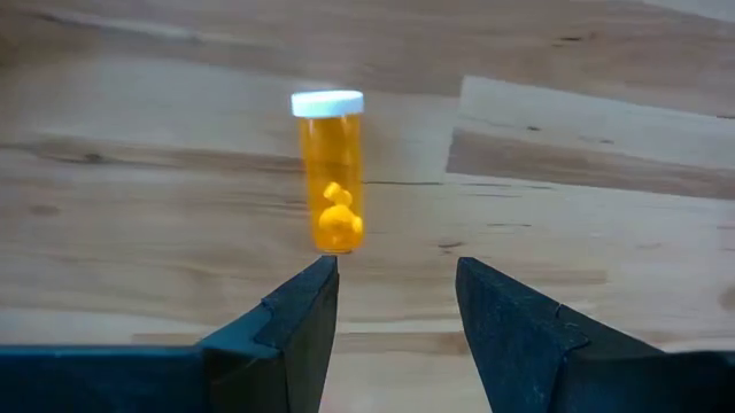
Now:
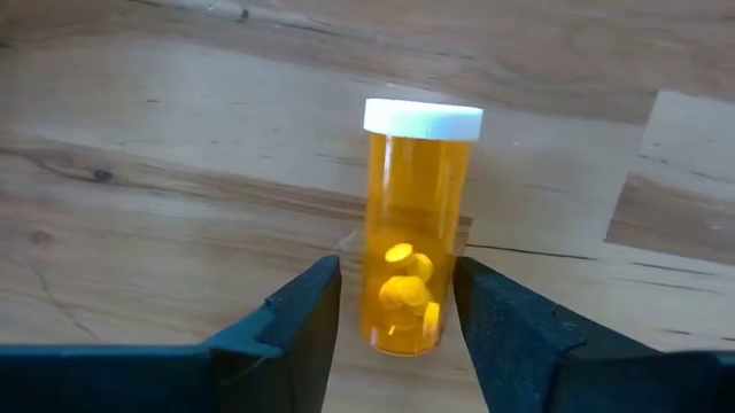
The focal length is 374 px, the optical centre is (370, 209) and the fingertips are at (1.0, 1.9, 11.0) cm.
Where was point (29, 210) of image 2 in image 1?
[33, 189]
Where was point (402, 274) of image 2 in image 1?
[332, 205]
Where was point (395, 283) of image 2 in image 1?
[329, 211]
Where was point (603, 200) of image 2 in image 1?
[440, 145]
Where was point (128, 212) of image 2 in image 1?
[118, 184]
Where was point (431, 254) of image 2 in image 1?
[349, 189]
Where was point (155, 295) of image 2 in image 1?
[149, 243]
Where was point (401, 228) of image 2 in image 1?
[328, 177]
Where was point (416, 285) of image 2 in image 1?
[343, 209]
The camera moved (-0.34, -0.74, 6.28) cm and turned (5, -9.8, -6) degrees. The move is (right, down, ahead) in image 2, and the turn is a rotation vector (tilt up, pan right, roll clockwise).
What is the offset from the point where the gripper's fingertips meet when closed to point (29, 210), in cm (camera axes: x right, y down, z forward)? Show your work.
Match in image 1: (33, 189)
Lens distortion: small
With the camera's turn undone = (33, 189) rotated by (-5, 9.8, 6) degrees = (137, 194)
Disparity in x = 137 - 29 = 108 px
Pixels from centre = 137 - 370 = -233 px
Depth = (focal length * move right - pixels from centre * move ahead) / disparity = (374 * (-0.34) - (-233) * 6.28) / 108 = (-127.16 - (-1463.24)) / 108 = 1336.08 / 108 = 12.4 cm
Right of the camera ≈ -11.5 cm
Down from the camera ≈ 0.0 cm
Offset = (right, down, depth) - fingertips = (-11.5, 0.0, 12.4) - (1.0, 1.9, 11.0) = (-12.5, -1.9, 1.4) cm
Between the fingers? no
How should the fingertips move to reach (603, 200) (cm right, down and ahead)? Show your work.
Match in image 1: (440, 145)
Lens distortion: small
With the camera's turn undone = (440, 145) rotated by (-5, 9.8, 6) degrees = (513, 187)
Disparity in x = 513 - 603 = -90 px
Pixels from centre = 513 - 370 = 143 px
Depth = (focal length * move right - pixels from centre * move ahead) / disparity = (374 * (-0.34) - 143 * 6.28) / (-90) = (-127.16 - 898.04) / (-90) = -1025.2 / (-90) = 11.4 cm
Right of the camera = (x - centre x) * depth / focal length = (603 - 370) * 11.4 / 374 = 7.1 cm
Down from the camera = (y - centre y) * depth / focal length = (200 - 209) * 11.4 / 374 = -0.3 cm
Offset = (right, down, depth) - fingertips = (7.1, -0.3, 11.4) - (1.0, 1.9, 11.0) = (6.1, -2.2, 0.4) cm
Between the fingers? no
